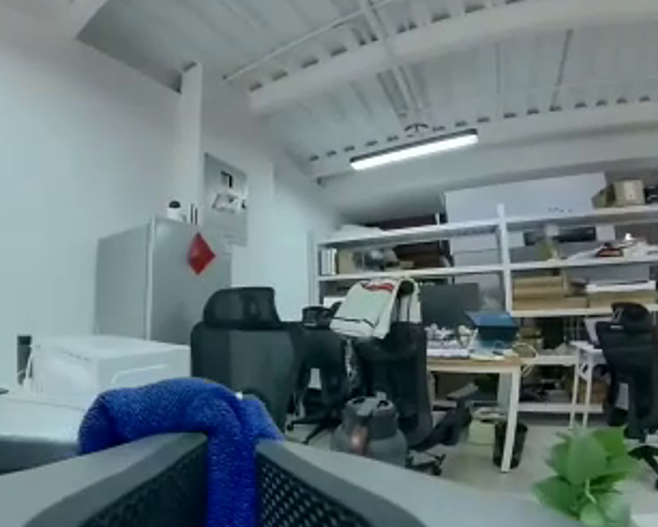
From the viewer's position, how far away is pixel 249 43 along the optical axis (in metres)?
2.012

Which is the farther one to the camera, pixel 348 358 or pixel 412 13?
pixel 348 358

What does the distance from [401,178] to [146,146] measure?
2.995 metres

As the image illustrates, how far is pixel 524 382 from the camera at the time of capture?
122.95 inches

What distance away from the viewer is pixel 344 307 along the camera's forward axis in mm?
1678

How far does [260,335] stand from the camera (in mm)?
1263

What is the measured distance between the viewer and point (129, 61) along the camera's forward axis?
5.586 feet

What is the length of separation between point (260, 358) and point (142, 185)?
134.7 cm

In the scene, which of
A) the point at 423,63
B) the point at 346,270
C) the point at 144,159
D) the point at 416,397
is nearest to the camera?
the point at 416,397

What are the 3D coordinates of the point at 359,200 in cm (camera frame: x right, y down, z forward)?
(39.9, -81.0, 425.3)

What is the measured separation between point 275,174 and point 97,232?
80.53 inches

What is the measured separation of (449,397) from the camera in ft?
5.386

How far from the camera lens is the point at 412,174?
3.938 meters

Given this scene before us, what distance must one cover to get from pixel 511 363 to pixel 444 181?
2327 millimetres

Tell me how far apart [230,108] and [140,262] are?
5.302ft

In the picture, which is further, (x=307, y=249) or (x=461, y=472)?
(x=307, y=249)

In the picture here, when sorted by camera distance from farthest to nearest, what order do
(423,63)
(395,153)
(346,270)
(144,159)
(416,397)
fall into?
(346,270) → (395,153) → (423,63) → (144,159) → (416,397)

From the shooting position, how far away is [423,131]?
3.465 meters

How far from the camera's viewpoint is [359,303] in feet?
5.352

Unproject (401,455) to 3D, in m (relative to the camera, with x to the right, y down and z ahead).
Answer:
(0.139, 0.324, 0.524)

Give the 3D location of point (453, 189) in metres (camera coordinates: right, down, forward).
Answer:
(1.543, -0.894, 4.035)

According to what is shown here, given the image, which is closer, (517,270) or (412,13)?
(412,13)

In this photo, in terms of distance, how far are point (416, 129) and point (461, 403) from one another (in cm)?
204.3
